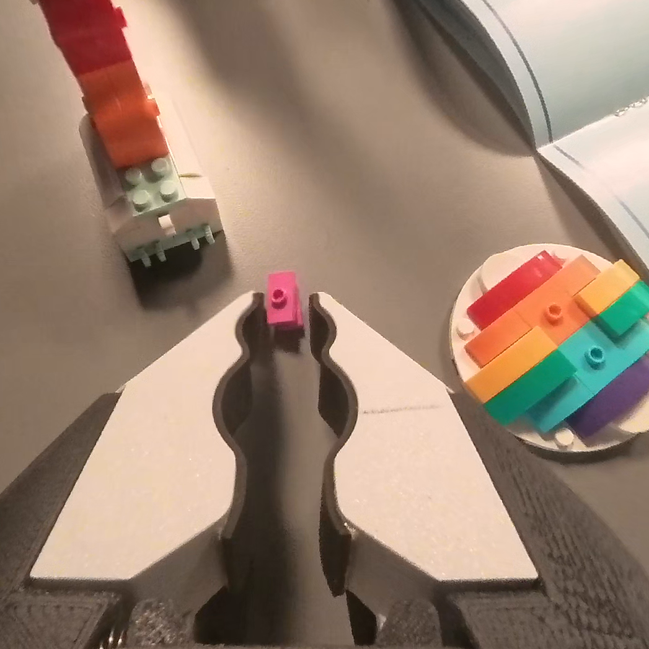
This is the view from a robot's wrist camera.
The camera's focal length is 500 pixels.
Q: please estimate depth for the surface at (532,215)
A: Approx. 6.7 inches
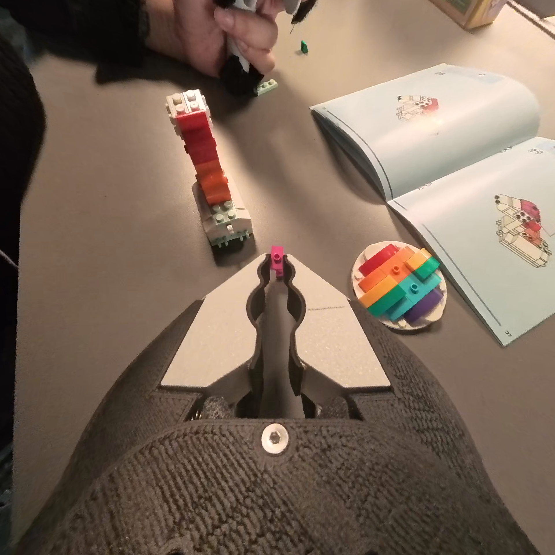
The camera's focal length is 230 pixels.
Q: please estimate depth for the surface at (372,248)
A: Approx. 6.5 inches
